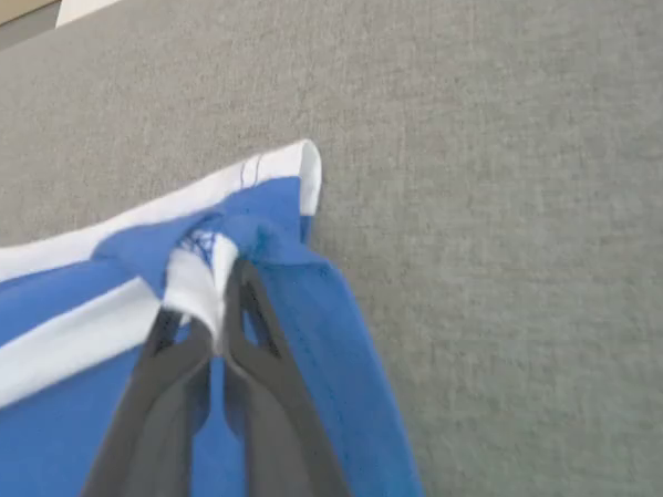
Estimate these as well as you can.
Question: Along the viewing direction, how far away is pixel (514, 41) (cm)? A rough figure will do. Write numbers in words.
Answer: Sixteen centimetres

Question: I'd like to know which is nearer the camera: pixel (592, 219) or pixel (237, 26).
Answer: Pixel (592, 219)

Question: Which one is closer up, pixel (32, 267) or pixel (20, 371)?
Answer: Pixel (20, 371)

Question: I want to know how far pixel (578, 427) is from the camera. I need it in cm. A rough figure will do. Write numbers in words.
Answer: Thirteen centimetres

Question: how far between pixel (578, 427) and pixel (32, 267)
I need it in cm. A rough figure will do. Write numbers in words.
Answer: Eighteen centimetres

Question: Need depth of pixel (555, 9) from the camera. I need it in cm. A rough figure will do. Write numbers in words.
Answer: Sixteen centimetres

